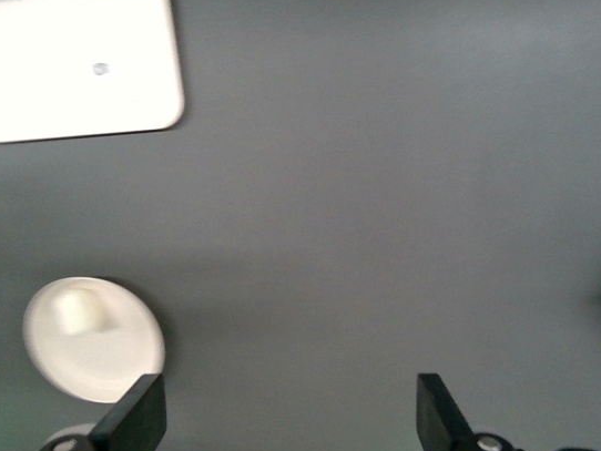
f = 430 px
What is the distance between the camera and the plate at <120, 352>? Reply in plain English. Answer: I'd say 62.6 centimeters.
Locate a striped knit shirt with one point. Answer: There isn't a striped knit shirt in this view.
